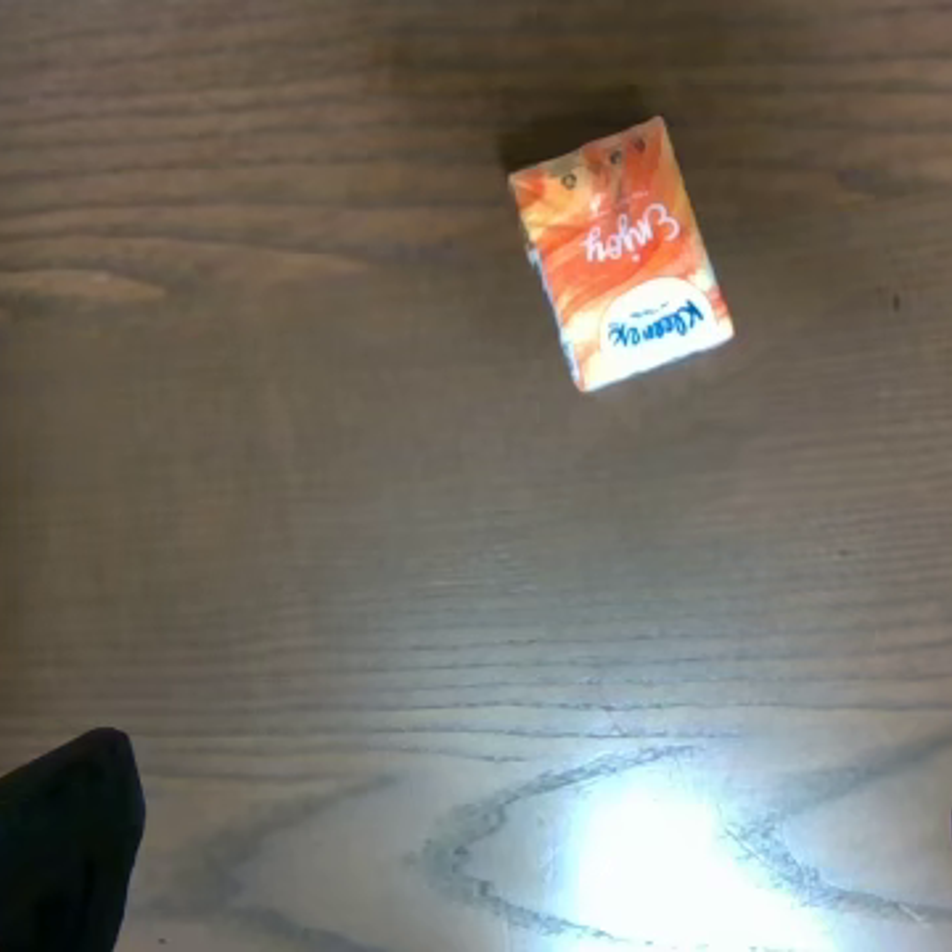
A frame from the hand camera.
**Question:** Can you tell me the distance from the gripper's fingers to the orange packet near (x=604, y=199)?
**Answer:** 0.215 meters

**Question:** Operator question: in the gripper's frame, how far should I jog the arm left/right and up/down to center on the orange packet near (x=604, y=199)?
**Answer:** right by 0.019 meters and up by 0.032 meters

